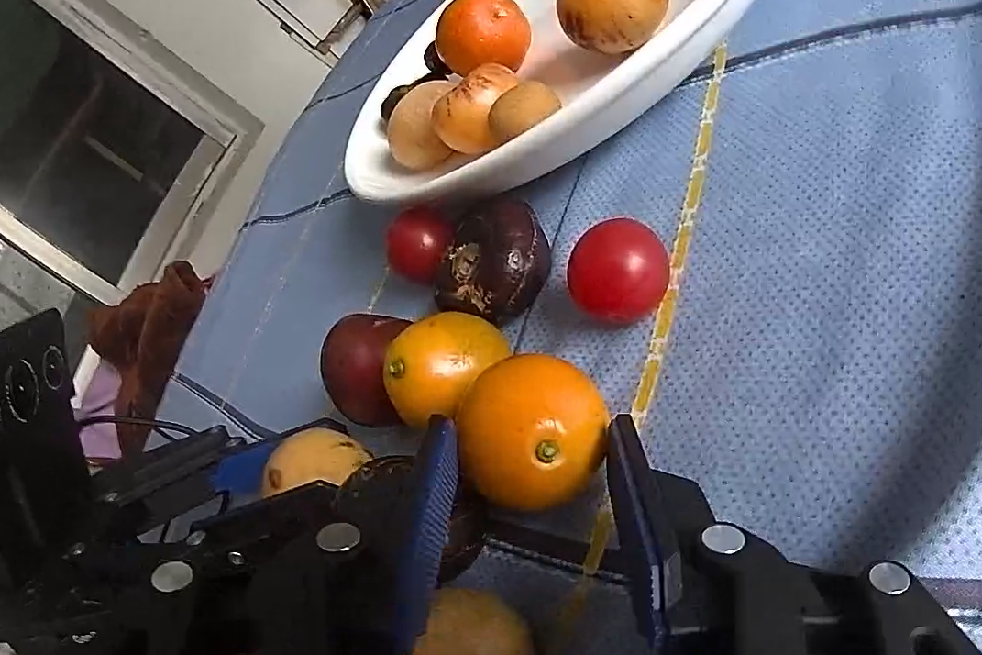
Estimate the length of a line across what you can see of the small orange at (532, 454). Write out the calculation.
Physical size ≈ 3.5 cm
Endpoints: (532, 354), (532, 510)
Apparent size = 510 - 354 = 156 px
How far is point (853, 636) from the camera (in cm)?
6.1
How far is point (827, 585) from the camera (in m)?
0.070
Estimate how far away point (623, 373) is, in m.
0.147
